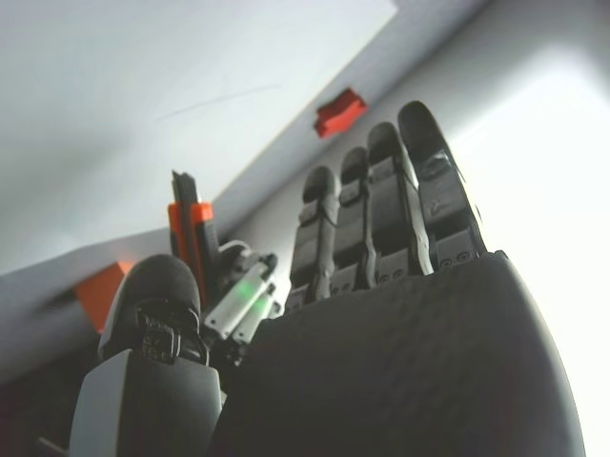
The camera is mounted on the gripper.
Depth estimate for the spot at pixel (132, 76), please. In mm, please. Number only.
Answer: 136
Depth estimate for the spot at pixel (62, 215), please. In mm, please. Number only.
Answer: 198
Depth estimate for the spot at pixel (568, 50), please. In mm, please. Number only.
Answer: 307
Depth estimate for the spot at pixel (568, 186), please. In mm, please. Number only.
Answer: 346
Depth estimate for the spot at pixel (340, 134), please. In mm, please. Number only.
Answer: 417
